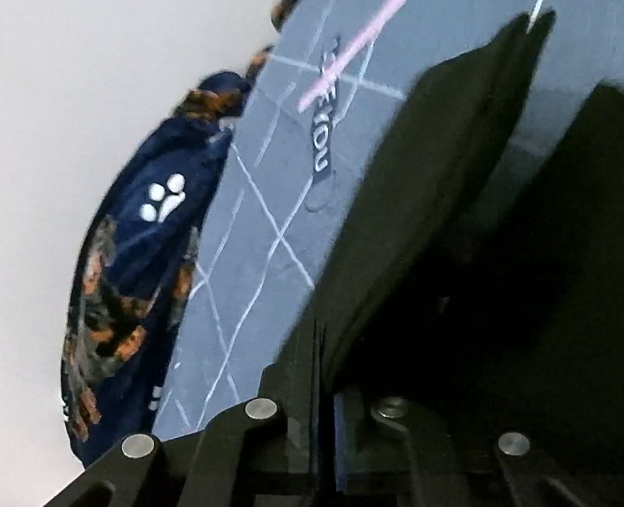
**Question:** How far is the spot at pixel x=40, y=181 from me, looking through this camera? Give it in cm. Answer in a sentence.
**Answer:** The distance from the camera to the spot at pixel x=40, y=181 is 50.9 cm.

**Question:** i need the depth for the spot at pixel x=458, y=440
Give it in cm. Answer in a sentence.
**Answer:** The spot at pixel x=458, y=440 sits 7.0 cm from the camera.

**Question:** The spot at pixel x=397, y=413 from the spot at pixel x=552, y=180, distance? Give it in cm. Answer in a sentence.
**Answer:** From the spot at pixel x=397, y=413 to the spot at pixel x=552, y=180 it is 9.4 cm.

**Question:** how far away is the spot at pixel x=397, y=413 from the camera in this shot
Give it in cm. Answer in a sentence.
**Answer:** The spot at pixel x=397, y=413 is at a depth of 7.7 cm.

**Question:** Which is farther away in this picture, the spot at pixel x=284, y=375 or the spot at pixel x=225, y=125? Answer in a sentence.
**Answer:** Between the spot at pixel x=284, y=375 and the spot at pixel x=225, y=125, the more distant from the lens is the spot at pixel x=225, y=125.

